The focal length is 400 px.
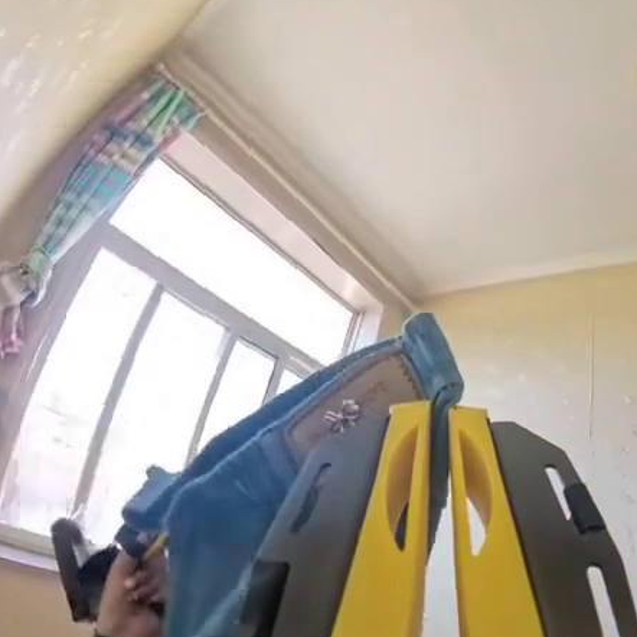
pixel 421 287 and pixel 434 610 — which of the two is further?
pixel 421 287

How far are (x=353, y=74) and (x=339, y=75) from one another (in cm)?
7.2

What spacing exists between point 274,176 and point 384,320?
1.297 meters

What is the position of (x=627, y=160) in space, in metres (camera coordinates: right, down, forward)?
(1.571, -0.981, 1.725)

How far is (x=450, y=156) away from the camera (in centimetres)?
215.4

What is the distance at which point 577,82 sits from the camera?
1541mm

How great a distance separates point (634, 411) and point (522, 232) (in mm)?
1342

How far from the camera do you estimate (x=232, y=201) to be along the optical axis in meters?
2.486

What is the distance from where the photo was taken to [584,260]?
7.762 ft

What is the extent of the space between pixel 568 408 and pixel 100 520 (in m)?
2.558

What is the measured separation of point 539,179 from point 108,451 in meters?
2.653

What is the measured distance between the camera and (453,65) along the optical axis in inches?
68.03

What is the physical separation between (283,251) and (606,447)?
2.336 meters

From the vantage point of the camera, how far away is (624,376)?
6.011ft

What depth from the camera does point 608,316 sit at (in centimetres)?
209.1

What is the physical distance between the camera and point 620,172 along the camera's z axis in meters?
1.799

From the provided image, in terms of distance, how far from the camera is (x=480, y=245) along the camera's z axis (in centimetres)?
261.8

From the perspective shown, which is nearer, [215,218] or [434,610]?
[434,610]

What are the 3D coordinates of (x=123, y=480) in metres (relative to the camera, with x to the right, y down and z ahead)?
(-0.981, 0.701, 1.775)

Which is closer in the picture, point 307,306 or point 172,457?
point 172,457

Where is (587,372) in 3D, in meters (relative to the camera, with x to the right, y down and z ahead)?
(1.572, 0.258, 2.006)
